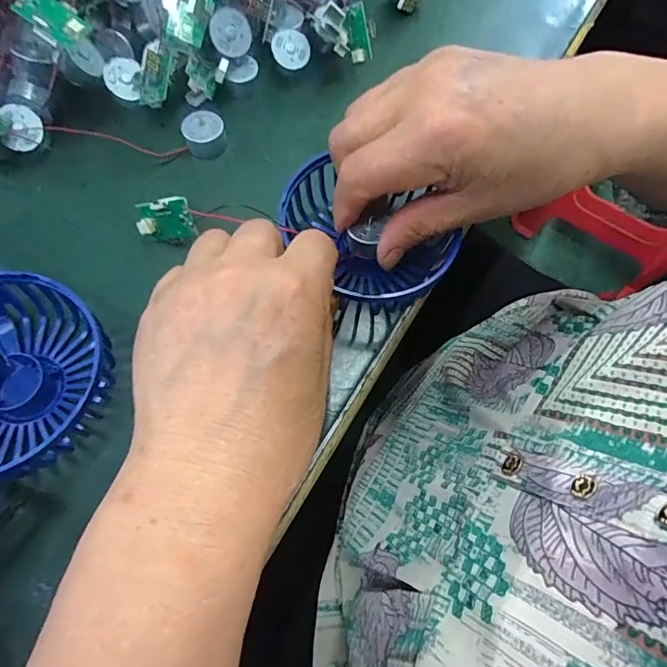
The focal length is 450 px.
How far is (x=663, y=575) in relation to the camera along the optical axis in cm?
15.7

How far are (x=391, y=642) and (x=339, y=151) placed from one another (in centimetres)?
25.6

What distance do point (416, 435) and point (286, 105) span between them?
25.1 centimetres

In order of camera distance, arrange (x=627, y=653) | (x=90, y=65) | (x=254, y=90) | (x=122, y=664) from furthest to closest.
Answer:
(x=254, y=90) > (x=90, y=65) > (x=627, y=653) > (x=122, y=664)

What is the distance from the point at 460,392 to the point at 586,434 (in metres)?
0.115

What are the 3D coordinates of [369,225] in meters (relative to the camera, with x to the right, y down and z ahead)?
(0.019, -0.055, 0.232)

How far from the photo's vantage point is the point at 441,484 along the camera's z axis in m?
0.287

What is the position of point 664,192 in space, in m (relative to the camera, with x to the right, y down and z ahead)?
(0.199, -0.084, 0.269)

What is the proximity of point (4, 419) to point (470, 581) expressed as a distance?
0.234 m

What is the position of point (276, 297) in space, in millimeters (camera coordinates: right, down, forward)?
(-20, -12, 158)

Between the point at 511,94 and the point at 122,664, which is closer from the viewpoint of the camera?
the point at 122,664

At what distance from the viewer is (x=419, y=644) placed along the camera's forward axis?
21.5cm

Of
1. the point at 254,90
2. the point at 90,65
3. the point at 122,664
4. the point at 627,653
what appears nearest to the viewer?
the point at 122,664

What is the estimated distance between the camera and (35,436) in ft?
0.682

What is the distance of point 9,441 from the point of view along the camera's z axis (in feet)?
0.679

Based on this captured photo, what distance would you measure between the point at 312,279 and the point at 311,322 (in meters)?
0.018

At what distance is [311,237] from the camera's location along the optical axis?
0.193 metres

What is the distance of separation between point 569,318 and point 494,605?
18.4 cm

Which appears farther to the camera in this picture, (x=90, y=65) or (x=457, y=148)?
(x=90, y=65)

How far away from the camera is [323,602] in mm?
369

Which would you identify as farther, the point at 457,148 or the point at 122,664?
the point at 457,148

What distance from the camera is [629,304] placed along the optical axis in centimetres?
26.2

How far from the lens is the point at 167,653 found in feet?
0.421
